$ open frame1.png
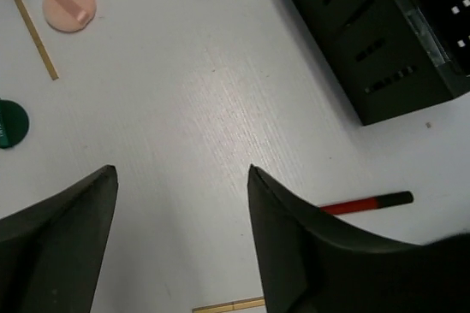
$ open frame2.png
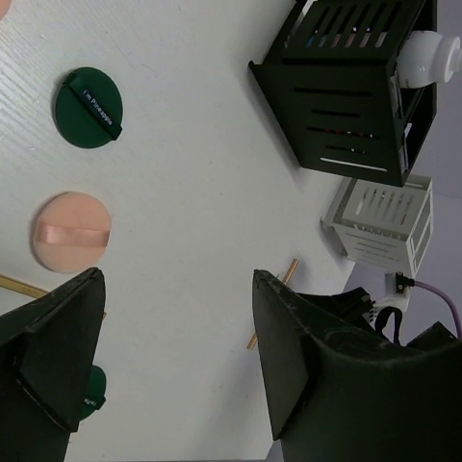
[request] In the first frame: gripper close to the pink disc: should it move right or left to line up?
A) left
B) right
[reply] A)
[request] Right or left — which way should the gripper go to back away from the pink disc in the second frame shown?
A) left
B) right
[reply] B)
